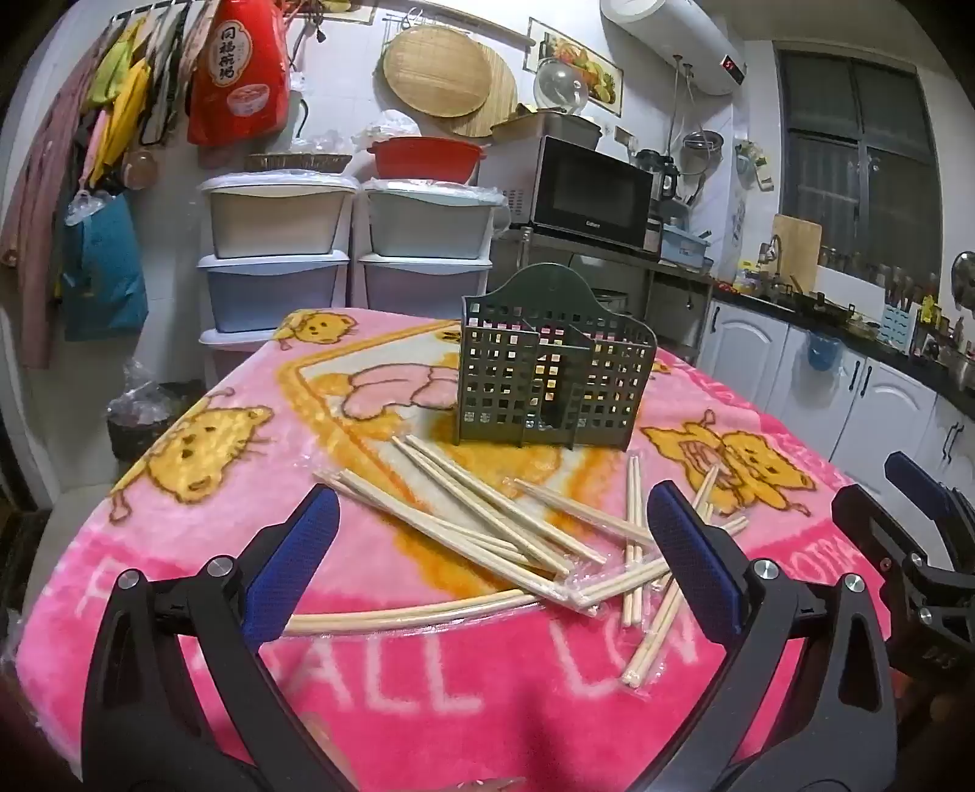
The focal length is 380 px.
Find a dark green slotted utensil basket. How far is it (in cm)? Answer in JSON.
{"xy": [556, 370], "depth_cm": 34.2}
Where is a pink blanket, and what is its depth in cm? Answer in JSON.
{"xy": [523, 691], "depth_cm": 12.9}
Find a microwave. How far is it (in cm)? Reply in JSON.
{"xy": [560, 185], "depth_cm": 89.3}
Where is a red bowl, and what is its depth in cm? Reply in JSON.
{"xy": [401, 158], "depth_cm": 74.9}
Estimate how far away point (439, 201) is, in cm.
74.6
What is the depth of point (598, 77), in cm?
120.0
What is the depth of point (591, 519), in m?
0.244
